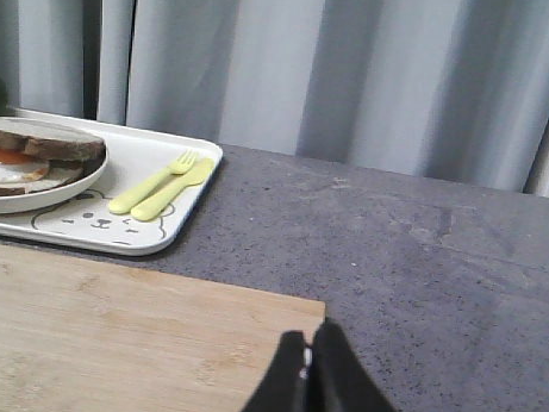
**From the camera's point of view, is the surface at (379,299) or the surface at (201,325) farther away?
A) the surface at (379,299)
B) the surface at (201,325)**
A) the surface at (379,299)

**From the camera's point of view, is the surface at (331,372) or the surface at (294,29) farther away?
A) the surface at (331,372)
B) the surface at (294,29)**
B) the surface at (294,29)

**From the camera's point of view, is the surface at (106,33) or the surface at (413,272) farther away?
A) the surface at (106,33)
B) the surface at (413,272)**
A) the surface at (106,33)

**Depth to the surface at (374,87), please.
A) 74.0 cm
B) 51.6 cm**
A) 74.0 cm

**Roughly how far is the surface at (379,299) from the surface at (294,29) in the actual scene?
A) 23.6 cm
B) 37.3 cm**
B) 37.3 cm

